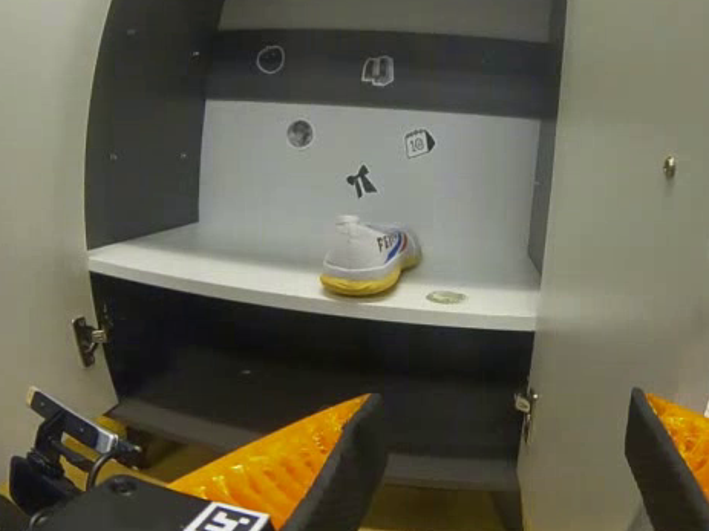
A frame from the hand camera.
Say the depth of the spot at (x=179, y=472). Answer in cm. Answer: I'd say 56.2 cm.
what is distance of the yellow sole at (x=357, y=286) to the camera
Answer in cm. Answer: Maybe 44.8 cm.
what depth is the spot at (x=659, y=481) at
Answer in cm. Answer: I'd estimate 9.6 cm.
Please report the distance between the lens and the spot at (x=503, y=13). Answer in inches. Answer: 22.2 in, roughly.
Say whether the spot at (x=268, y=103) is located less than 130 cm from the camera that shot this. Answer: yep
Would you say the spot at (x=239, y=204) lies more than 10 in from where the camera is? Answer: yep
